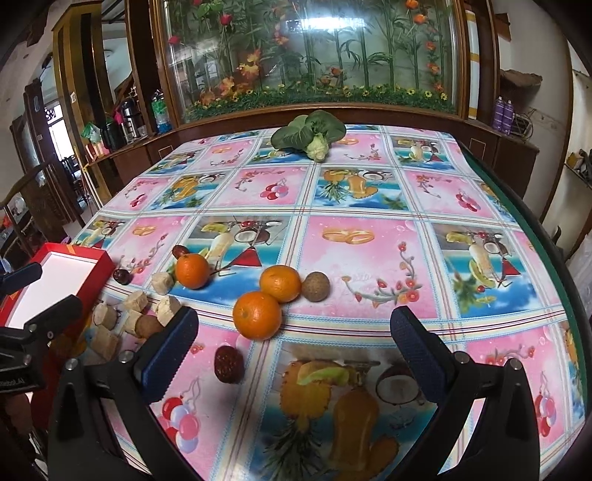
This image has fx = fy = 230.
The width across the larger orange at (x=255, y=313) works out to 3.1 cm.
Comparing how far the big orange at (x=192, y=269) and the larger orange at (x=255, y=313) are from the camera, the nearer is the larger orange.
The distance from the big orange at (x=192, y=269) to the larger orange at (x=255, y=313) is 7.8 cm.
